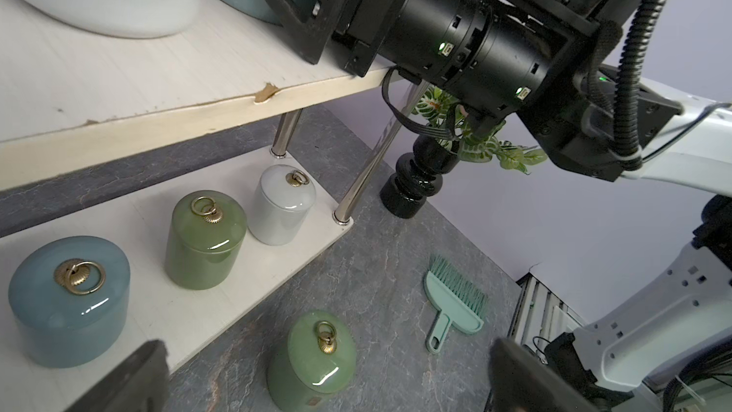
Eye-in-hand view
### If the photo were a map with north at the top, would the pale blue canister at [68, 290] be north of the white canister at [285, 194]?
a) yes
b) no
b) no

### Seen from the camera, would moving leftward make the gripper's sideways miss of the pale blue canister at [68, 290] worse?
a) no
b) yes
a) no

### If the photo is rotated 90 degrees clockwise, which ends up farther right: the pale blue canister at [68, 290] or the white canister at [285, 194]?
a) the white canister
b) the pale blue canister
a) the white canister

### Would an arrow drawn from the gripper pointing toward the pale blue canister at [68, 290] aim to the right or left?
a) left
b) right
a) left

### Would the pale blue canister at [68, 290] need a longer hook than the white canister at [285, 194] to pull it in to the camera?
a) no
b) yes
a) no

